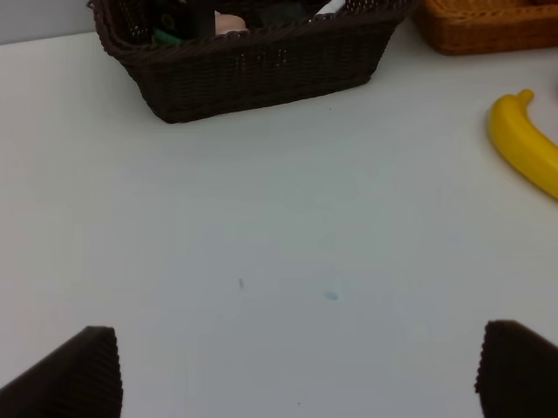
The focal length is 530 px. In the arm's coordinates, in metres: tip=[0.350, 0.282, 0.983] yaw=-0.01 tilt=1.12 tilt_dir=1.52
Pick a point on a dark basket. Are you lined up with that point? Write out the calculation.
Dark basket: pixel (253, 75)
Spot straight below the gripper: below the image
Error right in the image ~ -0.014 m
Error up in the image ~ 0.340 m
Image right, in the arm's axes = (cos(yaw), sin(yaw)) = (cos(-0.01), sin(-0.01)) = (1.000, -0.010)
Image up, in the arm's axes = (-sin(yaw), cos(yaw)) = (0.010, 1.000)
Move = error right * image right + error up * image up = -0.014 * (1.000, -0.010) + 0.340 * (0.010, 1.000) = (-0.011, 0.340) m
New position = tip + move = (0.350, 0.282) + (-0.011, 0.340) = (0.339, 0.622) m
Length of the move = sqrt((-0.011)**2 + 0.340**2) = 0.340 m
Lined up (within 0.02 m)? 0.340 >= 0.02, so no
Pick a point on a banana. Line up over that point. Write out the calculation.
Banana: pixel (527, 144)
Spot straight below the gripper: below the image
Error right in the image ~ 0.209 m
Error up in the image ~ 0.265 m
Image right, in the arm's axes = (cos(yaw), sin(yaw)) = (cos(-0.01), sin(-0.01)) = (1.000, -0.010)
Image up, in the arm's axes = (-sin(yaw), cos(yaw)) = (0.010, 1.000)
Move = error right * image right + error up * image up = 0.209 * (1.000, -0.010) + 0.265 * (0.010, 1.000) = (0.212, 0.263) m
New position = tip + move = (0.350, 0.282) + (0.212, 0.263) = (0.562, 0.545) m
Length of the move = sqrt(0.212**2 + 0.263**2) = 0.338 m
Already lined up (within 0.02 m)? 0.338 >= 0.02, so no
